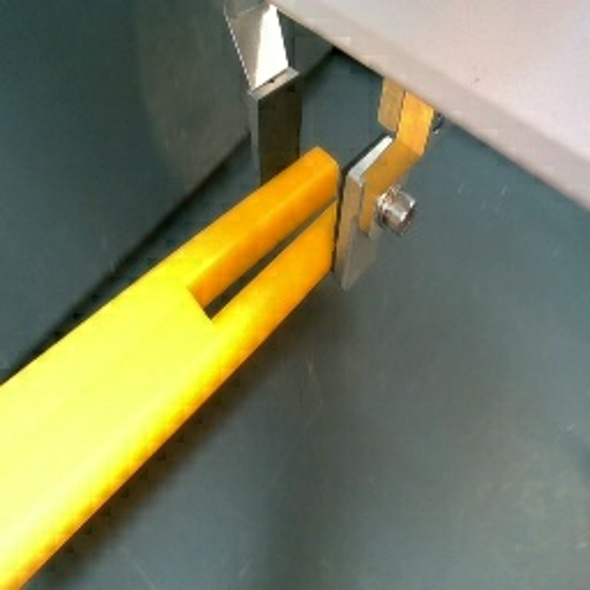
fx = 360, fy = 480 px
farthest of the spot at (40, 229) and the spot at (466, 97): the spot at (40, 229)
farthest of the spot at (210, 84) and the spot at (160, 386): the spot at (210, 84)
farthest of the spot at (469, 326) and the spot at (455, 26): the spot at (469, 326)
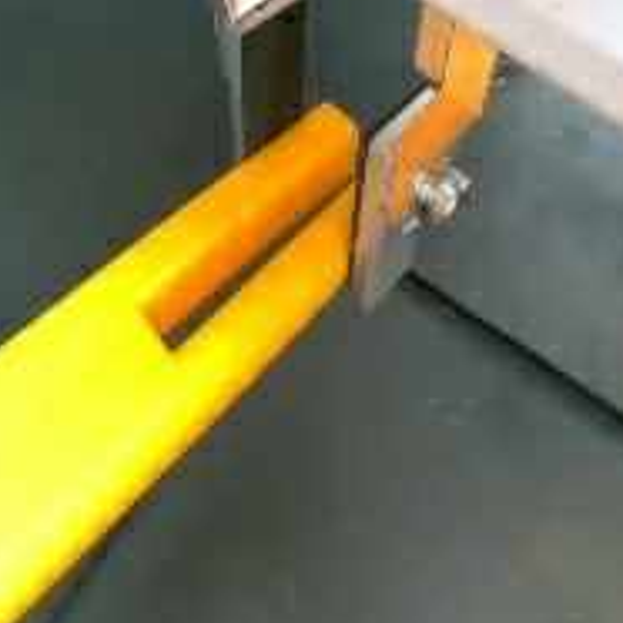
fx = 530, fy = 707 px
farthest of the spot at (350, 617) and the spot at (403, 336): the spot at (403, 336)
farthest of the spot at (494, 105) and the spot at (303, 209): the spot at (494, 105)
farthest of the spot at (386, 236) and the spot at (15, 353): the spot at (386, 236)
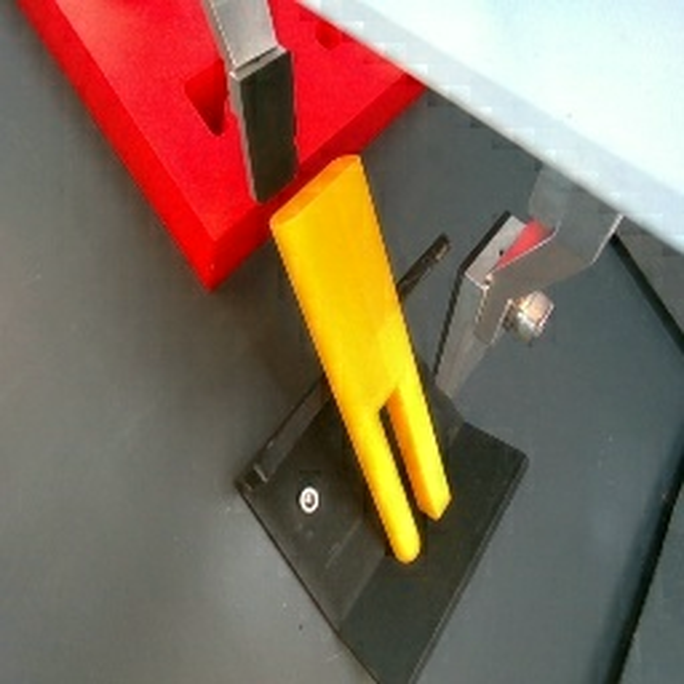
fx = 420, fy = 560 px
farthest of the spot at (386, 292) and the spot at (158, 498): the spot at (158, 498)
farthest of the spot at (300, 343) and the spot at (346, 177): the spot at (300, 343)
